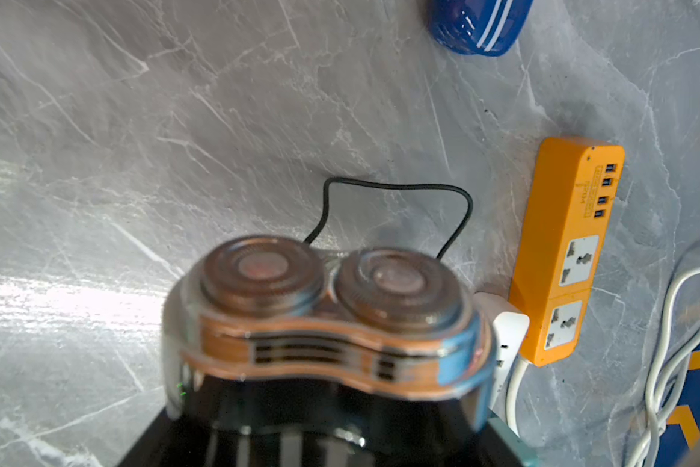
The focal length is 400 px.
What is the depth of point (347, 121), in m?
0.217
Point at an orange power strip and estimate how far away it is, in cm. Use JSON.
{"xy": [580, 168], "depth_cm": 26.4}
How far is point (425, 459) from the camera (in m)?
0.062
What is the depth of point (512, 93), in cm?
26.3
